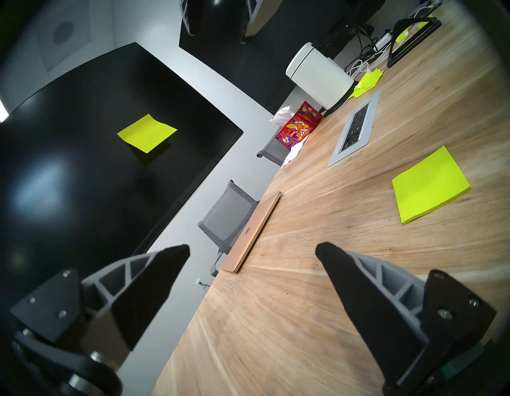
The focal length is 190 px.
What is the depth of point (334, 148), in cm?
51.0
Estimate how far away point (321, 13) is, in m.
0.805
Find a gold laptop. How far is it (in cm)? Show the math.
Position in the image: (248, 235)
Edges: (228, 271), (271, 195)
Apparent size = √((271 − 228)² + (271 − 195)²) = 87 px
Actual size ≈ 30.9 cm
Distance from the camera = focal length × actual size ÷ apparent size = 190 × 30.9 ÷ 87 = 67.5 cm
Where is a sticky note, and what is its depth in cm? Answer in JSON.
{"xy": [434, 182], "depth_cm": 17.5}
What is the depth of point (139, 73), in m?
0.375
